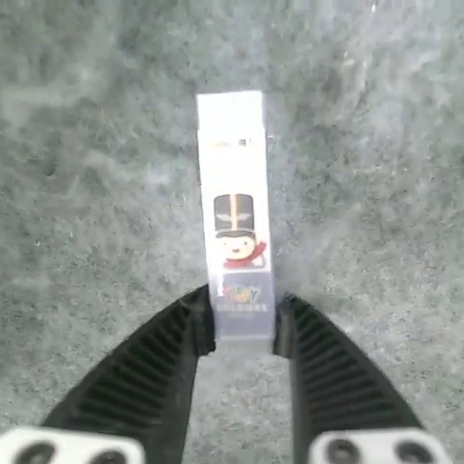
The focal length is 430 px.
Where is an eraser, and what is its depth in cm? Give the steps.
Location: (231, 130)
Edges: (229, 93), (243, 340)
Size in pixels = sqrt((243 - 229)^2 + (340 - 93)^2) = 247 px
Physical size: about 6.9 cm
Depth = focal length * physical size / size in pixels = 430 * 6.9 / 247 = 12.0 cm
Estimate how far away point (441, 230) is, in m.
0.169
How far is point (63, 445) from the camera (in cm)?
7.1
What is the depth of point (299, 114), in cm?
15.2
